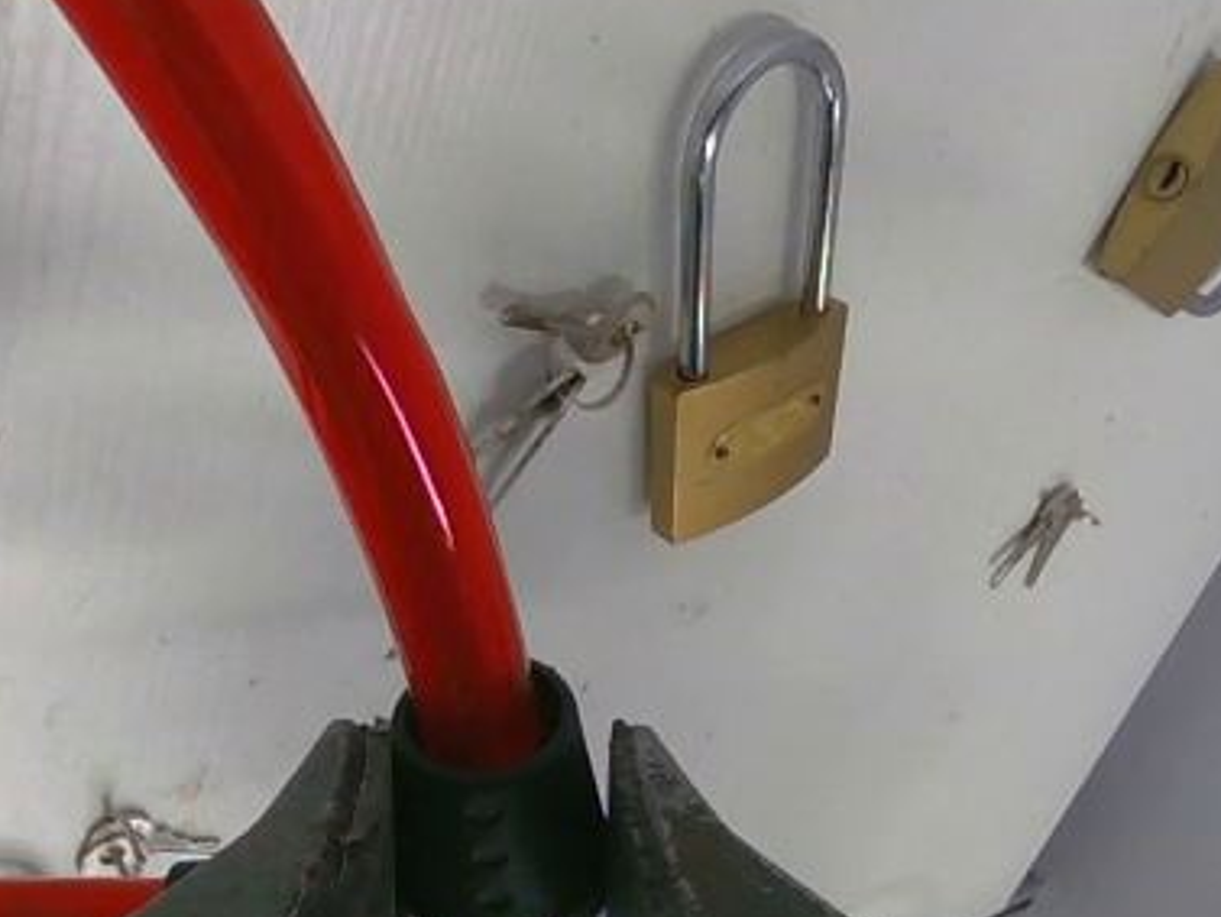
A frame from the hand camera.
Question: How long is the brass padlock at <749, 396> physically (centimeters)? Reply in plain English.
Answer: About 11.4 centimeters, I think.

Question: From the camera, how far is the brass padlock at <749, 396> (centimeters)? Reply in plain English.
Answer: Its depth is about 29.5 centimeters.

